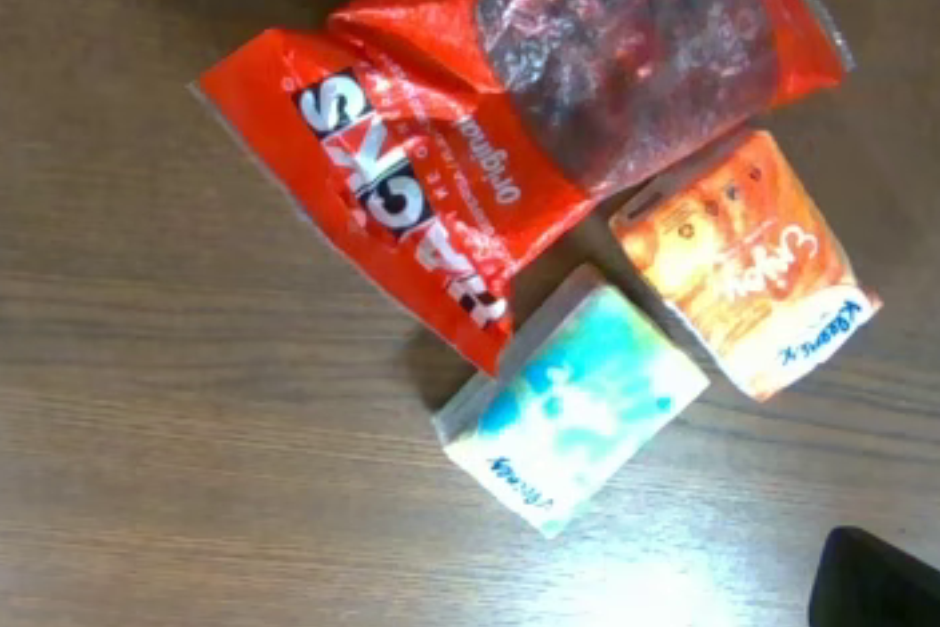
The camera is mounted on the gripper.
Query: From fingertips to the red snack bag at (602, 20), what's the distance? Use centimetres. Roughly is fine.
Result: about 18 centimeters
